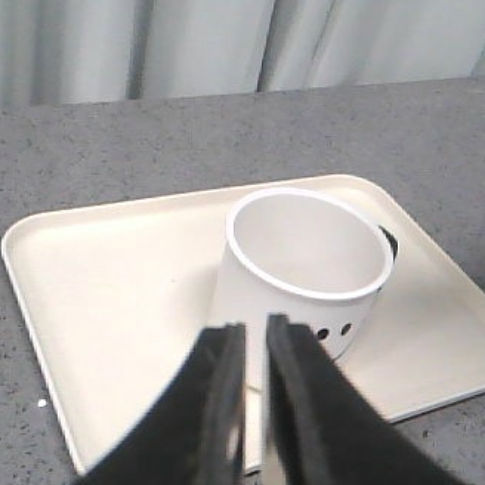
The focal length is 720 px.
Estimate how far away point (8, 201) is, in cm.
49.7
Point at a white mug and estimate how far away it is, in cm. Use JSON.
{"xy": [305, 258], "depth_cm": 43.8}
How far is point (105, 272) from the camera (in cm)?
45.6
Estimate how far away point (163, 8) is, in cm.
64.2
